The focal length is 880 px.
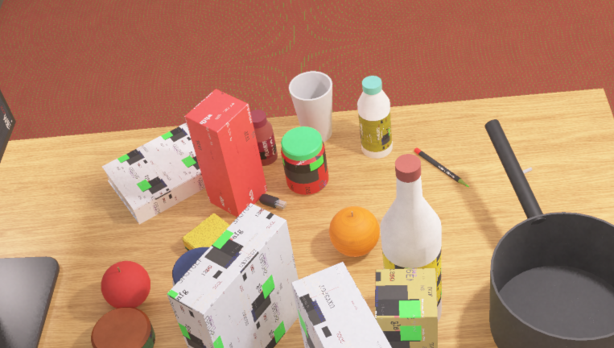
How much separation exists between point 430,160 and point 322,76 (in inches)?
8.82

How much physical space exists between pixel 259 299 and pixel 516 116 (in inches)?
23.38

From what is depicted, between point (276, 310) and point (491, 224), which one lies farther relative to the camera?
point (491, 224)

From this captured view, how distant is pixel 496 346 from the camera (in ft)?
3.890

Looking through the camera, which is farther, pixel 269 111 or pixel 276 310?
pixel 269 111

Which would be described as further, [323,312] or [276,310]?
[276,310]

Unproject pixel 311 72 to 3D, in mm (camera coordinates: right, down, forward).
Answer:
(7, -166, 1447)

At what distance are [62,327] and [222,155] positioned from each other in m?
0.343

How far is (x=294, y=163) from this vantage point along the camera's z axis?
1356mm

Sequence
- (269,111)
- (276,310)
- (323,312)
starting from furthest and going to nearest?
(269,111), (276,310), (323,312)

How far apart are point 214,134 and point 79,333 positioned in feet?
1.145

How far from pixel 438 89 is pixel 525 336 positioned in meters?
1.630

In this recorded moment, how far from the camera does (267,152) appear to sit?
4.742 ft

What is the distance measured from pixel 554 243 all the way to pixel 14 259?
32.05 inches

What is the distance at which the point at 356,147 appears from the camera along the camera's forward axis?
57.92 inches

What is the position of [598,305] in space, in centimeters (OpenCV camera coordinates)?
(39.8, 18.0, 120.6)

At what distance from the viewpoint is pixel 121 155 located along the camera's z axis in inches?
59.94

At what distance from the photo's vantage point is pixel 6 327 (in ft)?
4.225

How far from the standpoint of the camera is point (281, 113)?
2.660m

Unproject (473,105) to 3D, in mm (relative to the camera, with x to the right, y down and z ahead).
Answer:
(284, -116, 1506)

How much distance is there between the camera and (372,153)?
1.441m

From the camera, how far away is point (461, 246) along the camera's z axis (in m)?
1.307

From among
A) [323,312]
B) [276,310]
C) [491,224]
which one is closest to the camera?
[323,312]
